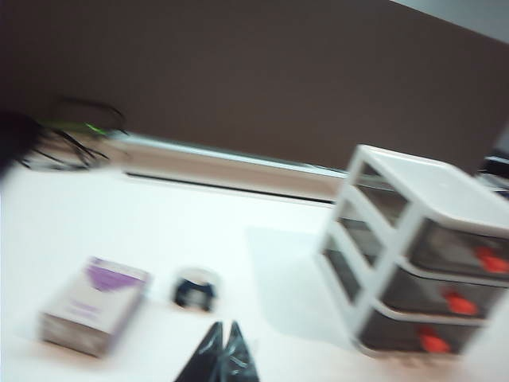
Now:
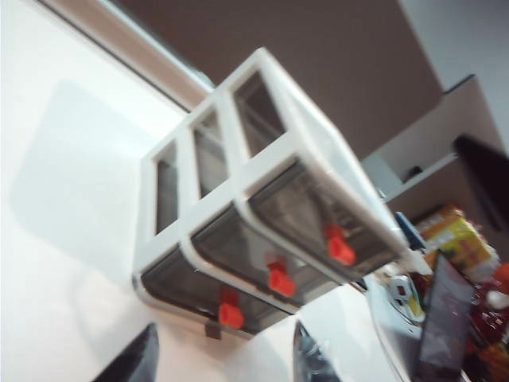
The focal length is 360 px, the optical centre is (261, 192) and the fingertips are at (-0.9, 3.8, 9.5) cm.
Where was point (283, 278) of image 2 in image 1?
[462, 302]
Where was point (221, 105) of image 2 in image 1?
[352, 197]
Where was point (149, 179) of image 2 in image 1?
[326, 267]
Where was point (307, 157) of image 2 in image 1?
[435, 216]
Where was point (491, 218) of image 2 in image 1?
out of view
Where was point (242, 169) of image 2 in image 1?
[391, 238]
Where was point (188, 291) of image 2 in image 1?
[394, 337]
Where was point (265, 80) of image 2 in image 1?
[375, 168]
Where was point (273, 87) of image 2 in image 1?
[384, 171]
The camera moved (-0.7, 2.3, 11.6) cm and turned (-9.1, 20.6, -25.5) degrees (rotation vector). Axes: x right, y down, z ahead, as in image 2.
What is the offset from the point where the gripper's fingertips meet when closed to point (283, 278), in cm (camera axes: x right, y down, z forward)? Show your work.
Match in image 1: (462, 302)
Lens distortion: small, but the parallax is too slight for a reliable depth
Depth ≈ 24.9 cm
Right of the camera = (x - centre x) * depth / focal length = (283 - 261) * 24.9 / 360 = 1.5 cm
Down from the camera = (y - centre y) * depth / focal length = (278 - 192) * 24.9 / 360 = 5.9 cm
From the fingertips = (right, down, depth) - fingertips = (1.5, 5.9, 24.9) - (-0.9, 3.8, 9.5) = (2.4, 2.1, 15.4) cm
Would the fingertips close on that exact spot? no
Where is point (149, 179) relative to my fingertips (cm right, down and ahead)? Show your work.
Match in image 1: (326, 267)
Lens distortion: small
With the camera's turn undone = (326, 267) rotated by (9.1, -20.6, 25.5) degrees = (173, 202)
Disparity in x = 173 - 149 = 24 px
Pixels from centre = 173 - 261 = -88 px
Depth = (focal length * move right - pixels from centre * move ahead) / disparity = (360 * (-0.7) - (-88) * 11.6) / 24 = (-252 - (-1020.8)) / 24 = 768.8 / 24 = 32.0 cm
Right of the camera = (x - centre x) * depth / focal length = (149 - 261) * 32.0 / 360 = -10.0 cm
Down from the camera = (y - centre y) * depth / focal length = (179 - 192) * 32.0 / 360 = -1.2 cm
From the fingertips = (right, down, depth) - fingertips = (-10.0, -1.2, 32.0) - (-0.9, 3.8, 9.5) = (-9.1, -5.0, 22.5) cm
Would the fingertips close on that exact spot? no
